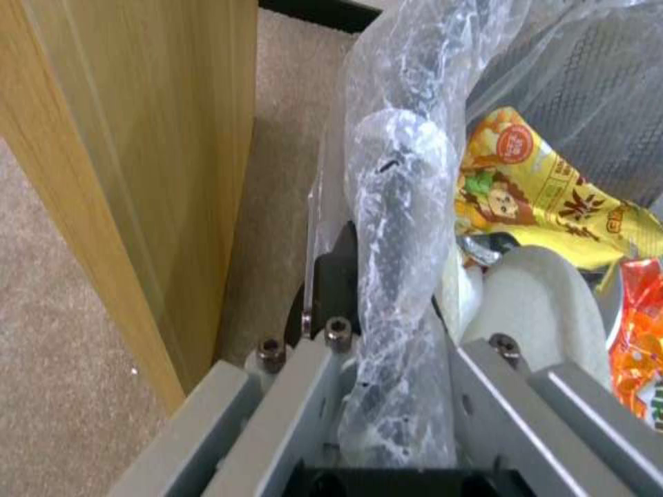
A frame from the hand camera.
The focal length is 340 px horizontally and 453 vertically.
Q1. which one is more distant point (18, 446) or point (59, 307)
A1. point (59, 307)

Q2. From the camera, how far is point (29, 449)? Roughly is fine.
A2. around 367mm

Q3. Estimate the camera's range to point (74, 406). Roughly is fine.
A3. around 392mm

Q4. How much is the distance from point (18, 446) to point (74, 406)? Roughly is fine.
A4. around 54mm

